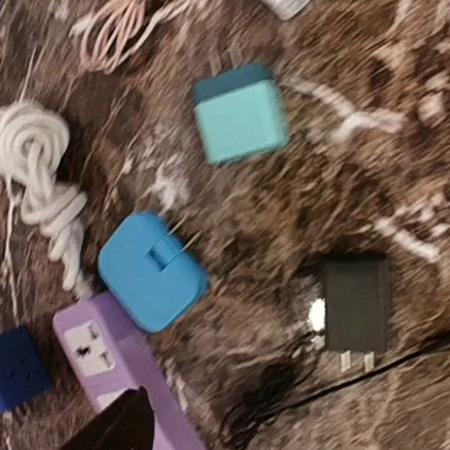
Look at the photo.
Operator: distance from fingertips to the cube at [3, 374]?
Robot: 0.289 m
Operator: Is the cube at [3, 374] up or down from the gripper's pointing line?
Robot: down
